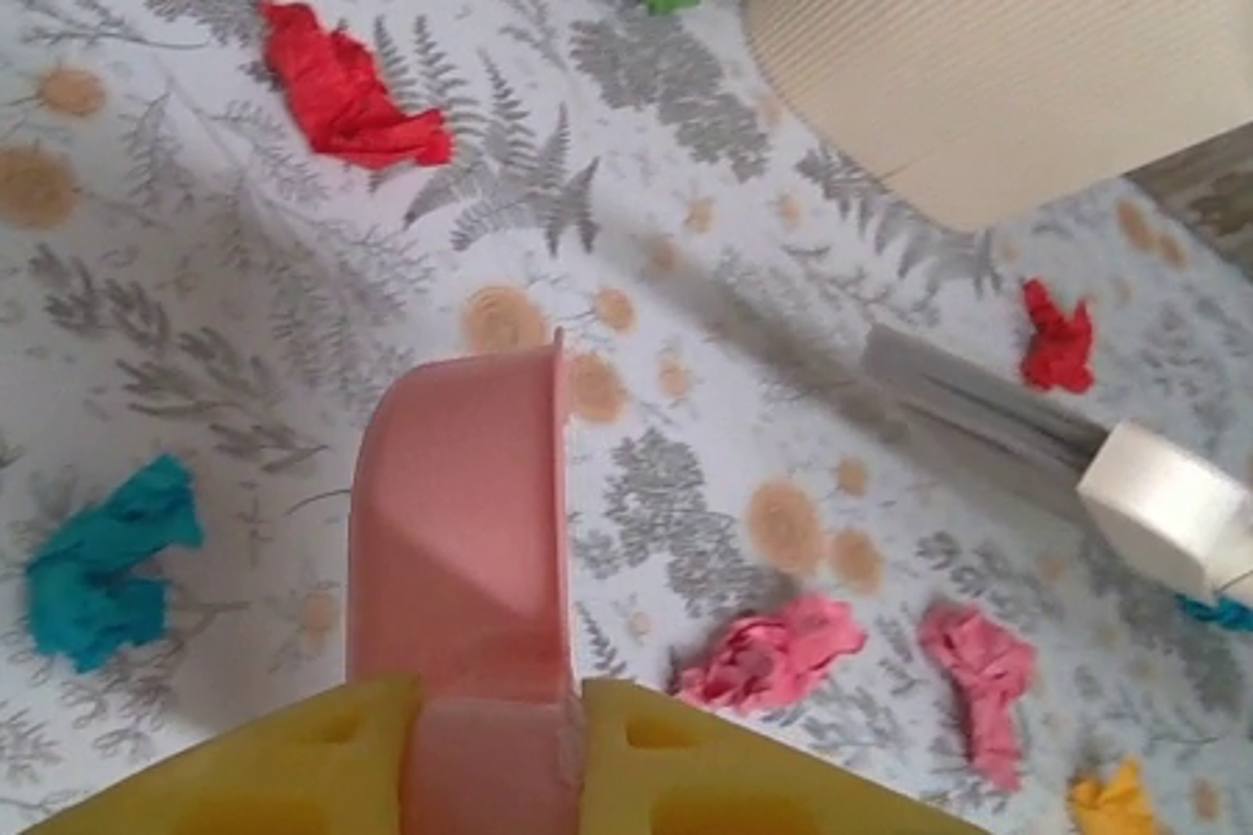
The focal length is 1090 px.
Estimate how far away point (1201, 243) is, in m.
0.763
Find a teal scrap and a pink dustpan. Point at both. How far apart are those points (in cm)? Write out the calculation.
Teal scrap: at (115, 563), depth ≈ 28.2 cm
Pink dustpan: at (463, 502), depth ≈ 15.5 cm
Gap in the image plane ≈ 9.9 cm
Depth gap = 28.2 − 15.5 = 12.7 cm
Distance = √(gap in the image plane² + depth gap²) = √(9.9² + 12.7²) = 16.1 cm
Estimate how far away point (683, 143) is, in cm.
50.7
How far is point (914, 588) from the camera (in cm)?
48.0
